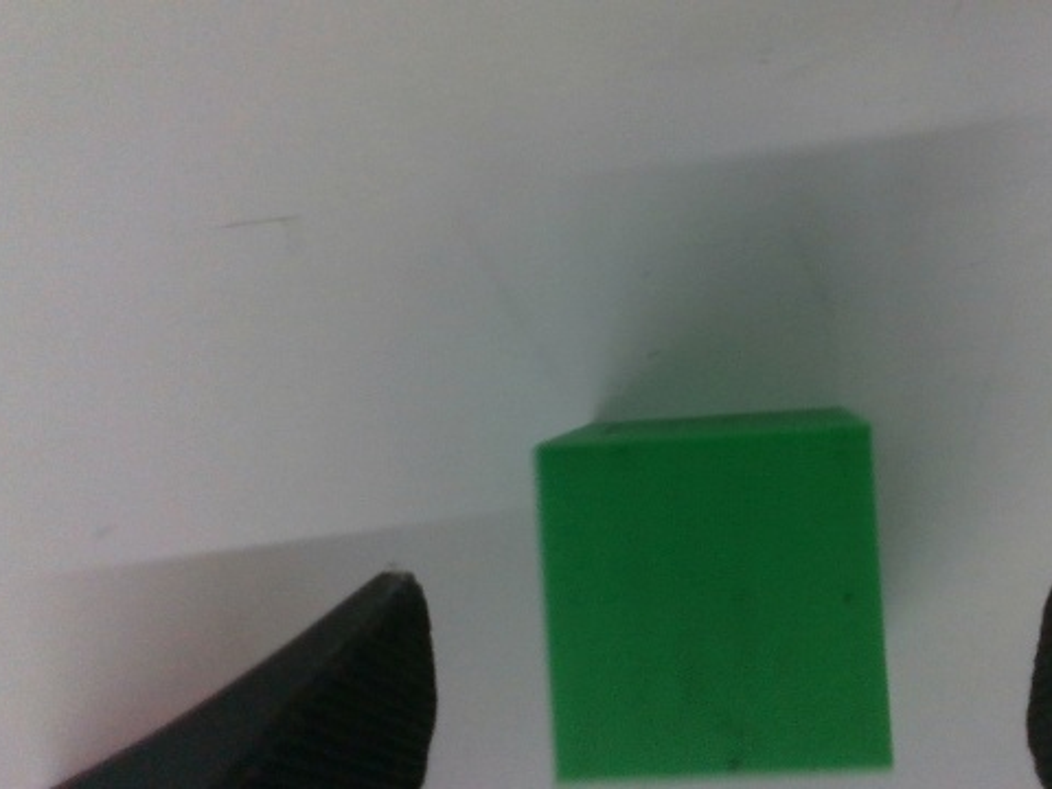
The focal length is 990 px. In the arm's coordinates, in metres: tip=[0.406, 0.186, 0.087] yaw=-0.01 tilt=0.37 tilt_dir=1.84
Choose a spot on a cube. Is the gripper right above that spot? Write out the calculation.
Cube: at (711, 590)
Spot straight below the gripper: (739, 612)
Offset right in the image ≈ -0.004 m
Offset up in the image ≈ 0.003 m
Image right, in the arm's axes = (cos(yaw), sin(yaw)) = (cos(-0.01), sin(-0.01)) = (1.000, -0.010)
Image up, in the arm's axes = (-sin(yaw), cos(yaw)) = (0.010, 1.000)
Move = offset right × image right + offset up × image up = -0.004 × (1.000, -0.010) + 0.003 × (0.010, 1.000) = (-0.004, 0.003) m
Goal = tip + move = (0.406, 0.186) + (-0.004, 0.003) = (0.402, 0.189) m
Distance to move = √((-0.004)² + 0.003²) = 0.005 m
Lined up (within 0.02 m)? 0.005 < 0.02, so yes
